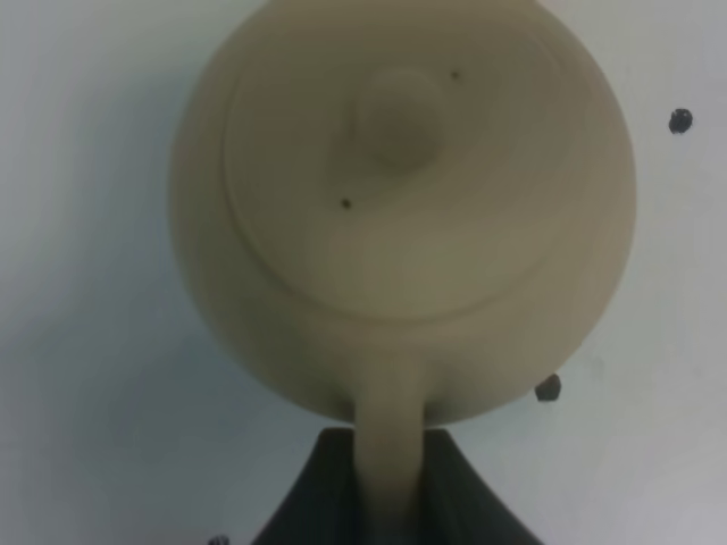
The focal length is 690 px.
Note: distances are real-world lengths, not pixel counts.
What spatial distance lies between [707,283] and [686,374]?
27 millimetres

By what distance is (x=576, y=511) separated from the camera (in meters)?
0.203

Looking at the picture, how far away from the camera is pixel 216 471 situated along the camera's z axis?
0.220 metres

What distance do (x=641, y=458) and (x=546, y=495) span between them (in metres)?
0.029

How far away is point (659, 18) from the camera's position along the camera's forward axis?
216 millimetres

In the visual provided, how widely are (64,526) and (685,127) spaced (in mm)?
234

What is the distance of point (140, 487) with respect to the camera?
0.225 metres

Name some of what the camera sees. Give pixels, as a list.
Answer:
- knobbed lid [393,108]

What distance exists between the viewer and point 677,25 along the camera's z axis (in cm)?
21.5

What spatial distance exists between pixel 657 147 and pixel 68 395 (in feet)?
0.669

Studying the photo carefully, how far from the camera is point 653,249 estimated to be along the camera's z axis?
0.207m

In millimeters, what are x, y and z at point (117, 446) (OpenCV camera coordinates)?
(-80, 58, 228)

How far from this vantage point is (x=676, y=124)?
21.0 cm

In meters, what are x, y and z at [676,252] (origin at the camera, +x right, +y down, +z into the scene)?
(0.093, -0.005, 0.205)

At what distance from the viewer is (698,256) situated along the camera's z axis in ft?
0.669
